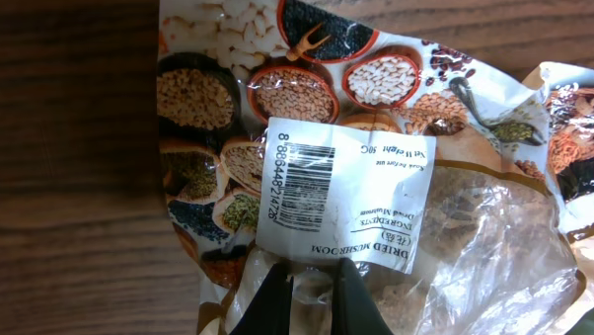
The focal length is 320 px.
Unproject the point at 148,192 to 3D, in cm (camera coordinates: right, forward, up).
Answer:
(-4.5, 9.7, -0.7)

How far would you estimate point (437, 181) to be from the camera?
0.087 meters

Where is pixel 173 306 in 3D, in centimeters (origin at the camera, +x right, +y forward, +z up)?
(-4.4, 11.4, -5.0)

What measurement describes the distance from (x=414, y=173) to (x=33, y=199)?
107mm

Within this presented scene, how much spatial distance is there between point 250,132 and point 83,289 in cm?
8.0

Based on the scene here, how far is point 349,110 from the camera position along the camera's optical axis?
0.079 metres

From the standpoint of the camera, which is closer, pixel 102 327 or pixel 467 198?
pixel 467 198

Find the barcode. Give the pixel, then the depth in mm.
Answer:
[303,182], 80 mm

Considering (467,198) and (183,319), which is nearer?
(467,198)

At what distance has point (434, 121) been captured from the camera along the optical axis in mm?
85

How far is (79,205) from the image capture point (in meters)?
0.093

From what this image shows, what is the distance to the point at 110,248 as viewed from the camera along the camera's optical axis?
10.0cm

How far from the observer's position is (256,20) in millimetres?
70

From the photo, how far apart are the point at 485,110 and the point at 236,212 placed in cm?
7.2

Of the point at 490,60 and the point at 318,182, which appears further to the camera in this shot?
the point at 490,60

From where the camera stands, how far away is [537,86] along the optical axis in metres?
0.091

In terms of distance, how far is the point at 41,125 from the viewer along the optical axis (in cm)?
8.4
